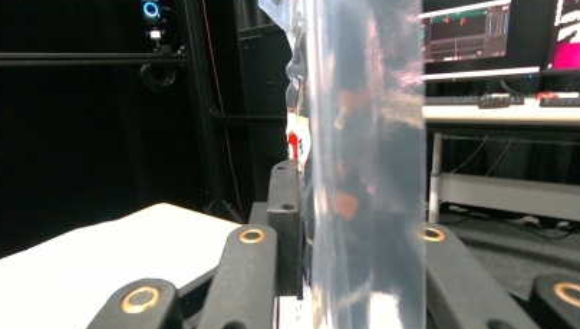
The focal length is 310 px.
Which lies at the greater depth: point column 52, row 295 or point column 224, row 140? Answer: Point column 224, row 140
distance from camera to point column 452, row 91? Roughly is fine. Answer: 144 cm
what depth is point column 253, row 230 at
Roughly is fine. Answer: 8 cm
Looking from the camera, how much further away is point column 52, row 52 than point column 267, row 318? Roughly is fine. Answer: 101 cm
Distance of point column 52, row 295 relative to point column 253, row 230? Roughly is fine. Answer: 46 cm
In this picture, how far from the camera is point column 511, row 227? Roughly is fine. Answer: 170 cm
